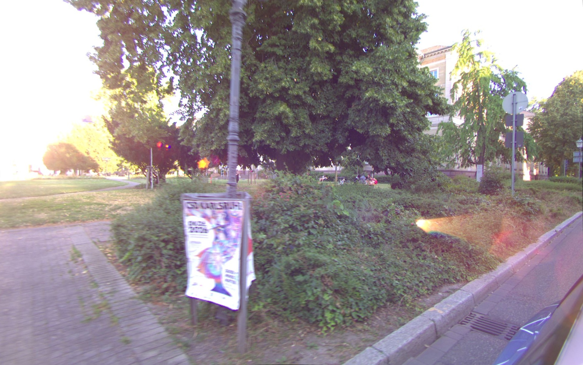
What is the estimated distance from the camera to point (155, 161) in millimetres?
21135

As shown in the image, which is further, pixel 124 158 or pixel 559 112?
pixel 559 112

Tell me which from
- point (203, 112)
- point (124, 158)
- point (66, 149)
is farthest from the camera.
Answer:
point (66, 149)

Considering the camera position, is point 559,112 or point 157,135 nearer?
point 157,135

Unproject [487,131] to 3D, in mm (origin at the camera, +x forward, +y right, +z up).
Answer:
(32832, 21748, 4945)

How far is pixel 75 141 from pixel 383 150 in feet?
277

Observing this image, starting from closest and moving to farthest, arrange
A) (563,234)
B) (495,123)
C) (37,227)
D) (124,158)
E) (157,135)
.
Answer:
1. (37,227)
2. (563,234)
3. (157,135)
4. (124,158)
5. (495,123)

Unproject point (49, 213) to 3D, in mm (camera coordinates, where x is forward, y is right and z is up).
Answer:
(8348, -6599, -905)

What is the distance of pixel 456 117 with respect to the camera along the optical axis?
1636 inches

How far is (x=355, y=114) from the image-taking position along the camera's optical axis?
29.8 ft

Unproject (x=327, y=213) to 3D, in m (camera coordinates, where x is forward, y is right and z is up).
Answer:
(4.63, 0.61, -0.51)

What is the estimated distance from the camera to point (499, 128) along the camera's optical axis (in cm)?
3320

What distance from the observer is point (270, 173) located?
5.99 metres

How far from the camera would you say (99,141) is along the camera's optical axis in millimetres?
77918

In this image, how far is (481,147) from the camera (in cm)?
3276

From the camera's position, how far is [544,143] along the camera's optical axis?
1462 inches

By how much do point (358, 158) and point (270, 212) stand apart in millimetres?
7080

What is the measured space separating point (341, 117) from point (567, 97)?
4090 cm

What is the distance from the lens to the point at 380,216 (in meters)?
6.01

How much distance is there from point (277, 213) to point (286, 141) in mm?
5691

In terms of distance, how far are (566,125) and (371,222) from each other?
143 feet

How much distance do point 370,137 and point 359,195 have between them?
11.0 ft

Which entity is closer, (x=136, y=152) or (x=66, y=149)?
(x=136, y=152)
